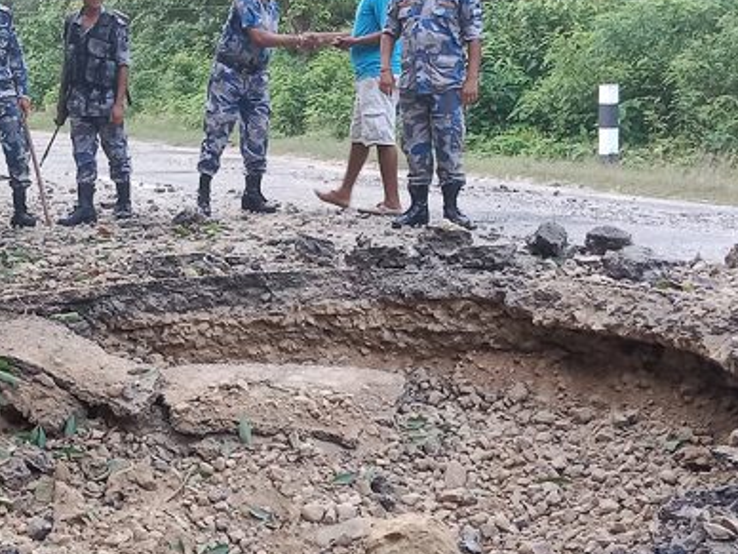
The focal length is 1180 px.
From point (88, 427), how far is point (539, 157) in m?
9.15

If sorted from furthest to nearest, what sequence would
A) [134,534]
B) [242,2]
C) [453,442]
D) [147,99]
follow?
[147,99] > [242,2] > [453,442] > [134,534]

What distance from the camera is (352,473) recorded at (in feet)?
15.6

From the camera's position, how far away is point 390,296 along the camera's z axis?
5.83 meters

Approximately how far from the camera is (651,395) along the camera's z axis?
212 inches

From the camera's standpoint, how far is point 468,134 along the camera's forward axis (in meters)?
14.9

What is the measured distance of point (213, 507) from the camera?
14.5 ft

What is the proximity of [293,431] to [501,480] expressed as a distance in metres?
0.89

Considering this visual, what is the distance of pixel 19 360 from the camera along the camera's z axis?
4872mm

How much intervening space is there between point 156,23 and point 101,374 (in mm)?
20339

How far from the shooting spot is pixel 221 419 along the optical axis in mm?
4888

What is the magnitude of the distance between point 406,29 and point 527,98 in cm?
768

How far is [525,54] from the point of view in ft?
50.7

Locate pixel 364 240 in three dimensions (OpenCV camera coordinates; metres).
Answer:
(-0.02, -0.19, 6.20)

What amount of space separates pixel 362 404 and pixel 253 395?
1.56ft

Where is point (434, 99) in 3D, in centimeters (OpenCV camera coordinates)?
(39, -106, 705)

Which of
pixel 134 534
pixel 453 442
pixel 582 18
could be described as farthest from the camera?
pixel 582 18

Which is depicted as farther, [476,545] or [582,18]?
[582,18]

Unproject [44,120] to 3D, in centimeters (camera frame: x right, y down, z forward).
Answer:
(-583, -281, 2122)

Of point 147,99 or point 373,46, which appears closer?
point 373,46

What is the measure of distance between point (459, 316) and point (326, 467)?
1.35m

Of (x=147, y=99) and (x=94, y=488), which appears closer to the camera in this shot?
(x=94, y=488)

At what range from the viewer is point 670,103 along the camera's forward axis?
43.3 ft
